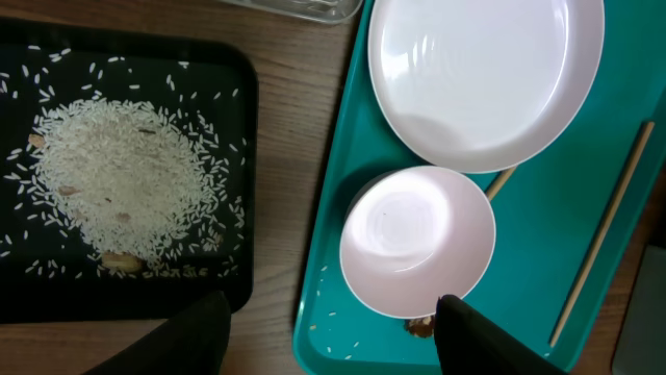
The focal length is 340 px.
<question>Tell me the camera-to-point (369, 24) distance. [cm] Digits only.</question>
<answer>23.3</answer>
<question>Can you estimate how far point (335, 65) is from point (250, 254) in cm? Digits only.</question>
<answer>15.6</answer>
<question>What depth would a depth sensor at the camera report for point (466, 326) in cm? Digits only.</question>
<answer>7.5</answer>
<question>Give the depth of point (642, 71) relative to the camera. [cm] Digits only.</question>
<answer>29.4</answer>
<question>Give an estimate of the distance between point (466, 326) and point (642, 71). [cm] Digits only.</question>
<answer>35.2</answer>
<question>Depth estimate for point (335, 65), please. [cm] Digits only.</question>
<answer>25.1</answer>
